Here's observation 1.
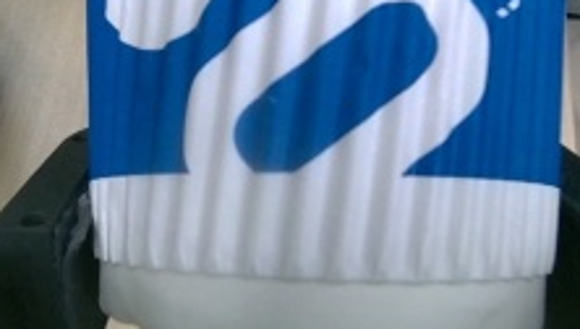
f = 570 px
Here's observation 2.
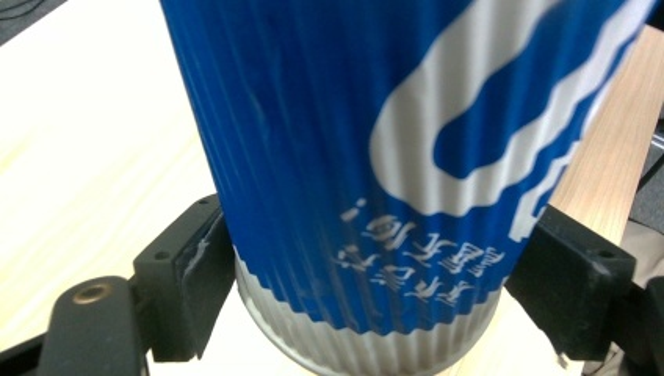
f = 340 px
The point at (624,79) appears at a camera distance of 37 cm.
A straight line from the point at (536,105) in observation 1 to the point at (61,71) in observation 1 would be 17 cm long.
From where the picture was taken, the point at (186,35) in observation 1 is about 6 cm away.
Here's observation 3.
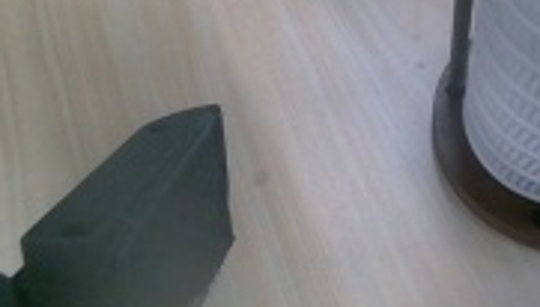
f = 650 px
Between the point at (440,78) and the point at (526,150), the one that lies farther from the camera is the point at (440,78).
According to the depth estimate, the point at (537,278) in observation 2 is 7 cm from the camera.
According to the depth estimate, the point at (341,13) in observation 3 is 30 cm from the camera.
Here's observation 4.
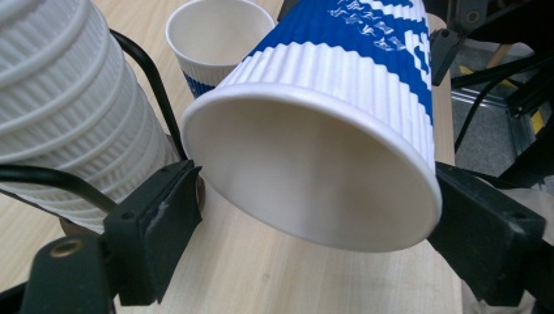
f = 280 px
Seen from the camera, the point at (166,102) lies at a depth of 17 cm.
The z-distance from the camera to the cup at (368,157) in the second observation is 4 cm.
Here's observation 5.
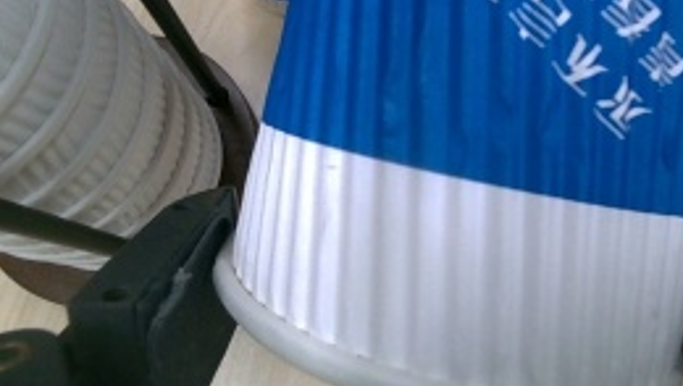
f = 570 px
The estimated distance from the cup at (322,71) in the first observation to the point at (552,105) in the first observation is 3 cm.
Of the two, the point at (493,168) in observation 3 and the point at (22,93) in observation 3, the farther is the point at (22,93) in observation 3.
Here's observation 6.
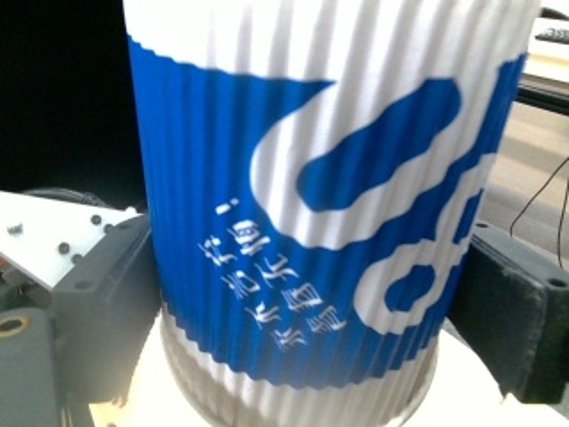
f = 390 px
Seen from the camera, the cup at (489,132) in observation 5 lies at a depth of 6 cm.
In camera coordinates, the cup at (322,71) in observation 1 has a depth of 6 cm.
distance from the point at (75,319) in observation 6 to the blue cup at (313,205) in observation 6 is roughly 4 cm
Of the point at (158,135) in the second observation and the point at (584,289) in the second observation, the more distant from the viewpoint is the point at (158,135) in the second observation.
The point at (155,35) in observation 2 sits 36 cm from the camera.
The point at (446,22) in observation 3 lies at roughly 29 cm from the camera.
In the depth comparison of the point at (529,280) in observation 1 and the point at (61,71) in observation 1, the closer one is the point at (529,280) in observation 1.
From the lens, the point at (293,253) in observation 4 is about 22 cm away.
